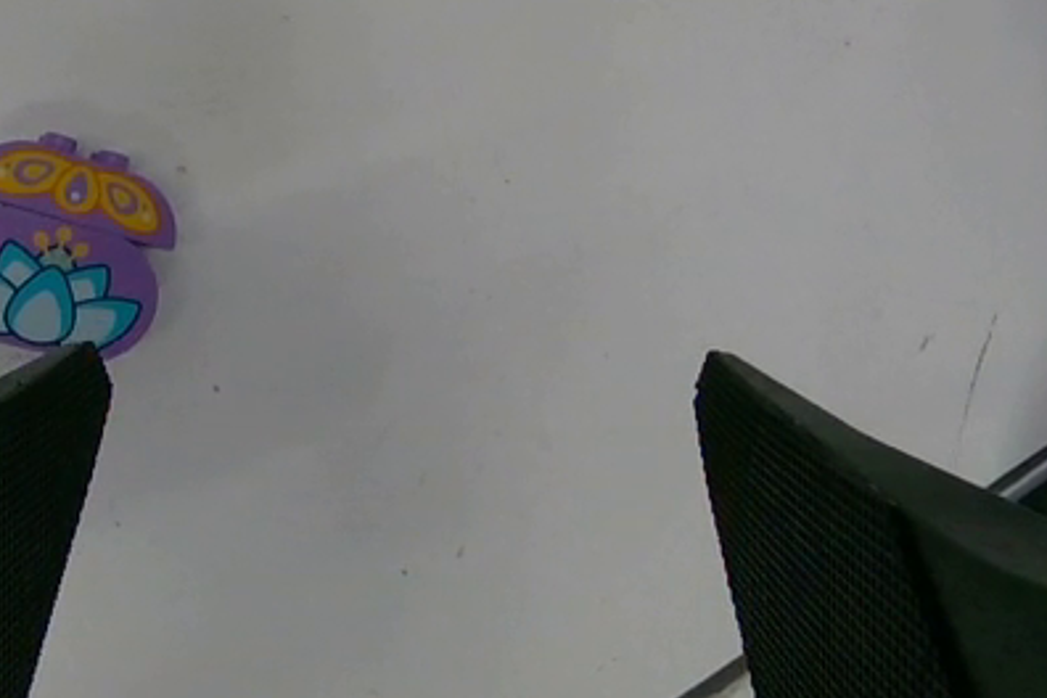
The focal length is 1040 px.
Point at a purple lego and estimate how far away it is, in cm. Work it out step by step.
Location: (33, 273)
Endpoints: (27, 346), (78, 155)
Apparent size = sqrt((78 - 27)^2 + (346 - 155)^2) = 198 px
Real size ≈ 5.6 cm
Depth = focal length * real size / apparent size = 1040 * 5.6 / 198 = 29.4 cm
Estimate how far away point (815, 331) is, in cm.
47.9
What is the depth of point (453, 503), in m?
0.39
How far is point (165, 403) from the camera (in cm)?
34.3
